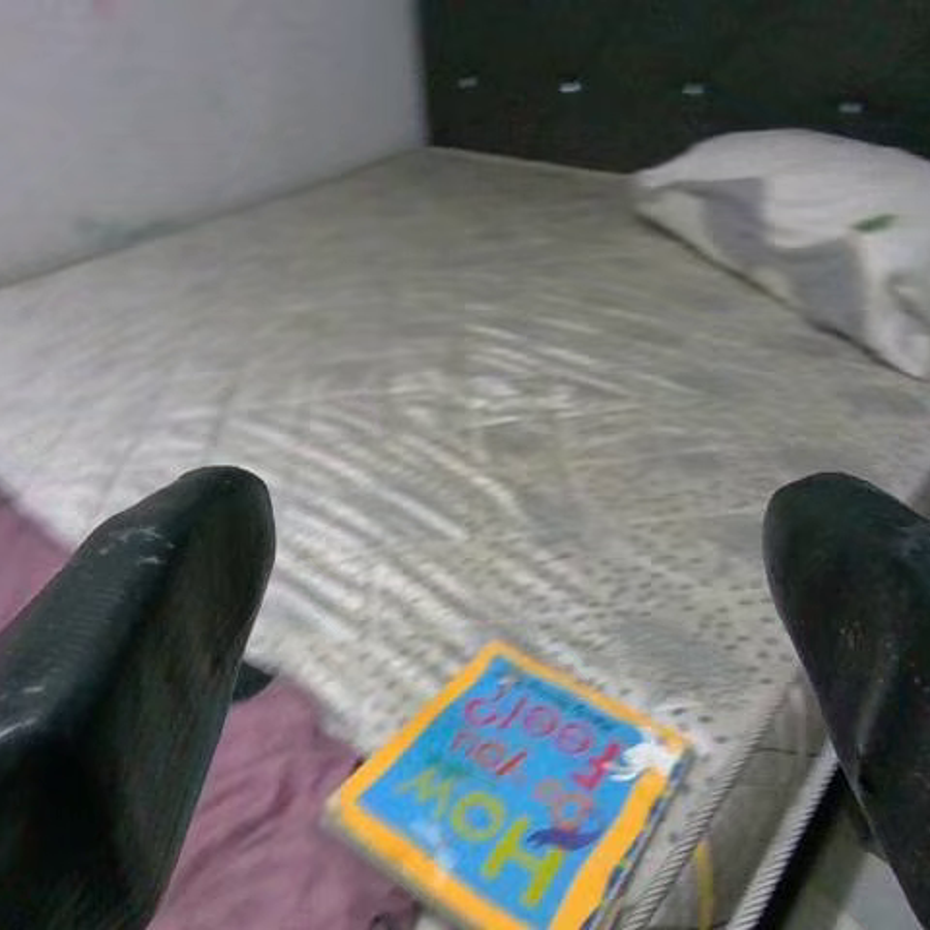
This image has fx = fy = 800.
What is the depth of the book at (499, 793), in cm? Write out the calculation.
Real span: about 16.2 cm
Endpoints: (393, 739), (635, 862)
Span in the image = sqrt((635 - 393)^2 + (862 - 739)^2) = 271 px
Depth = focal length * real span / span in the image = 800 * 16.2 / 271 = 47.8 cm
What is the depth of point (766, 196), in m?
1.044
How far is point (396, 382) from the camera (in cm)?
92.4
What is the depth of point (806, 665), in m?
0.093
